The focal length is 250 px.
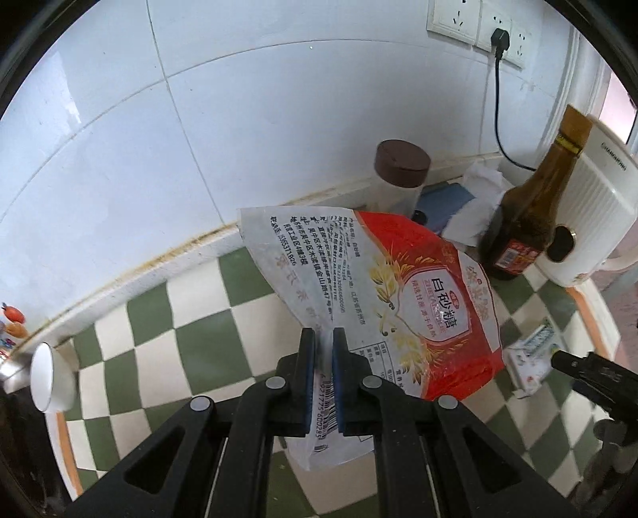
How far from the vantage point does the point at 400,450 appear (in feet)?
0.148

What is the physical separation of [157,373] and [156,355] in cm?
2.5

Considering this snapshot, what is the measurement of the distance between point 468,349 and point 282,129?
0.259 meters

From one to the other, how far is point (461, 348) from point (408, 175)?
15.7 cm

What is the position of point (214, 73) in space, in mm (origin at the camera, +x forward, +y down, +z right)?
(134, -157, -86)

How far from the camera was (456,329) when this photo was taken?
6.68 inches

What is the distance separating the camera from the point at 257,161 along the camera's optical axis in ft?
0.736

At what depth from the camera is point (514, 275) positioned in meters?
0.268

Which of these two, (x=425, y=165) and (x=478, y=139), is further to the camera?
(x=478, y=139)

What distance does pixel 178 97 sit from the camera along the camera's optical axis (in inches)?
5.34

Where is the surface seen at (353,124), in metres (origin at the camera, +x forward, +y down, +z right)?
(0.229, -0.156, 0.035)

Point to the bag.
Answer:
(383,295)

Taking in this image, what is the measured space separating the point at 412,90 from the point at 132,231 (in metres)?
0.359

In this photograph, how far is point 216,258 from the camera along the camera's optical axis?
29.9 centimetres

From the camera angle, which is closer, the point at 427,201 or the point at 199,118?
the point at 199,118

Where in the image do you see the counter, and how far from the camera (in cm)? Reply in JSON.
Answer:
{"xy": [191, 330], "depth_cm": 27.0}

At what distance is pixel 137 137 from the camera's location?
0.143 meters

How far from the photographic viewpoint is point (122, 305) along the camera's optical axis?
0.275 m
